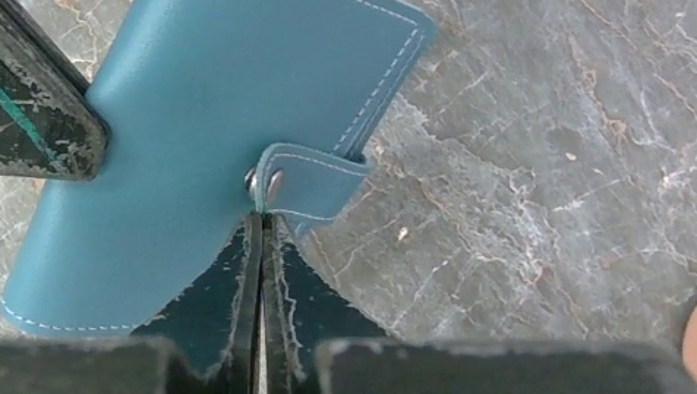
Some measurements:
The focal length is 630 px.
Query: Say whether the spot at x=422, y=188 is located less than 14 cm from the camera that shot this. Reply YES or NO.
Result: NO
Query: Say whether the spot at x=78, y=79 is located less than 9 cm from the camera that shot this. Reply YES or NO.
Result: NO
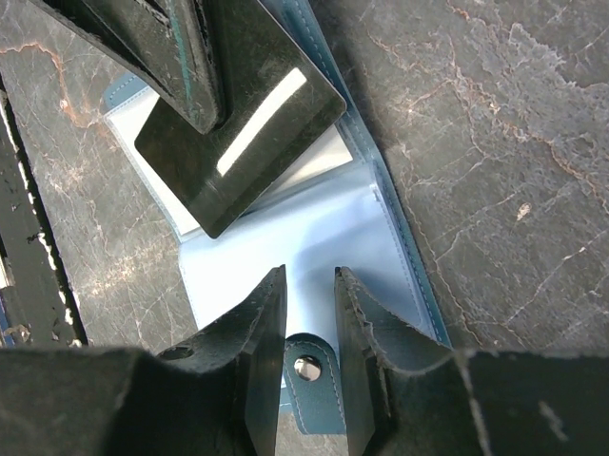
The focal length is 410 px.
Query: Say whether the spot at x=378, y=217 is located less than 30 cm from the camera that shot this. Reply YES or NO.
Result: YES
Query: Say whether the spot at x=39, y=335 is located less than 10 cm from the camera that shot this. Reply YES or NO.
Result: NO
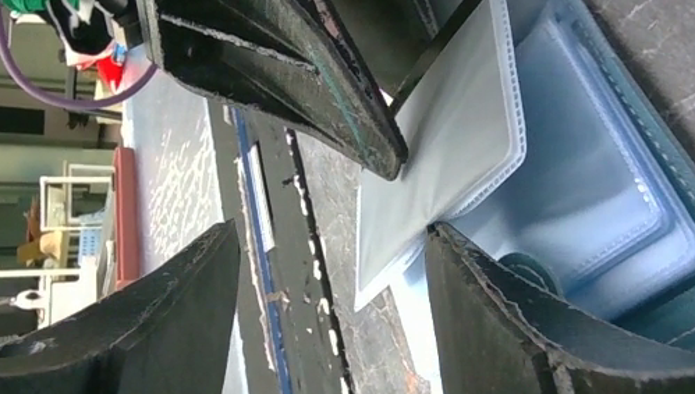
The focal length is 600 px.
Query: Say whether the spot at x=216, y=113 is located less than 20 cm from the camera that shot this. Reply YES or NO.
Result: NO
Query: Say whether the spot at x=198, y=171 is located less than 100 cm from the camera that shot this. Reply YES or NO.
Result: YES
